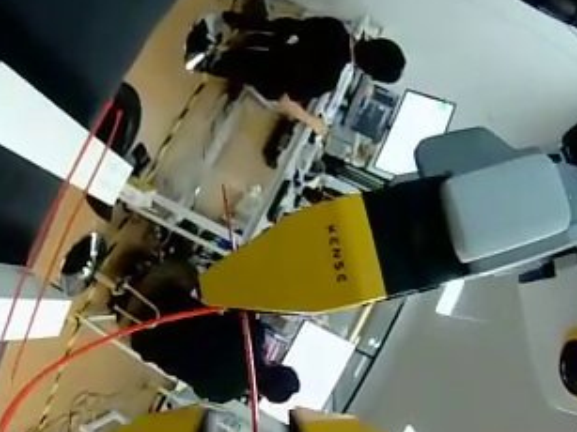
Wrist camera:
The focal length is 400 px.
* **camera range to the point at [111, 248]:** 2.1 metres
* **depth at the point at [427, 49]:** 3.0 metres
* **the point at [57, 374] camera distance:** 2.0 metres
* **nearer to lens (the point at [562, 215] / the point at [215, 361]):** the point at [562, 215]
* **the point at [574, 314] distance from viewpoint:** 0.1 metres
* **camera depth of the point at [207, 387]:** 1.6 metres
* **d(the point at [111, 248], the point at [57, 374]):** 0.9 metres
